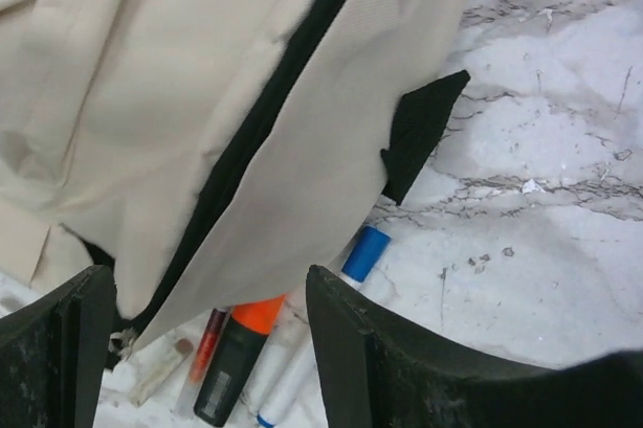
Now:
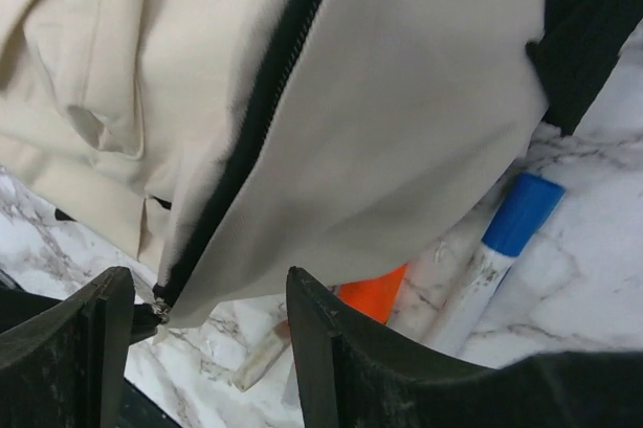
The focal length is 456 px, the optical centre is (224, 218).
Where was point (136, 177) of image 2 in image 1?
[48, 204]
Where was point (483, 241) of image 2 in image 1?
[342, 271]
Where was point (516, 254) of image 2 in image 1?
[362, 280]
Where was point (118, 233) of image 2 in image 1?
[10, 259]
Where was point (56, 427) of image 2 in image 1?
on the gripper
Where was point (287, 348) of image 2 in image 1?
[184, 362]
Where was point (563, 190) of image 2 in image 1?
[390, 239]
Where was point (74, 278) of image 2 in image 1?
out of view
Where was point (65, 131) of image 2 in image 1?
out of view
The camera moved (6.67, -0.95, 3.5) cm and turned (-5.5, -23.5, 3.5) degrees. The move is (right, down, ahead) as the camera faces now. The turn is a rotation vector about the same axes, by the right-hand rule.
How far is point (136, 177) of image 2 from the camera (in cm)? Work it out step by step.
Match in image 1: (48, 204)
Lens distortion: small
Corrected for the turn = (48, 204) rotated by (5.5, 23.5, -3.5) degrees = (241, 166)
Parallax in x = 241 − 136 = 105 px
Pixels from centre = 241 − 224 = 17 px
Depth = (focal length × move right − pixels from centre × move ahead) / parallax = (456 × 6.67 − 17 × 3.5) / 105 = (3041.52 − 59.5) / 105 = 2982.02 / 105 = 28.4 cm
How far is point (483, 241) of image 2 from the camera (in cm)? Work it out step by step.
Match in image 1: (342, 271)
Lens distortion: small
Corrected for the turn = (342, 271) rotated by (5.5, 23.5, -3.5) degrees = (581, 218)
Parallax in x = 581 − 483 = 98 px
Pixels from centre = 581 − 224 = 357 px
Depth = (focal length × move right − pixels from centre × move ahead) / parallax = (456 × 6.67 − 357 × 3.5) / 98 = (3041.52 − 1249.5) / 98 = 1792.02 / 98 = 18.3 cm
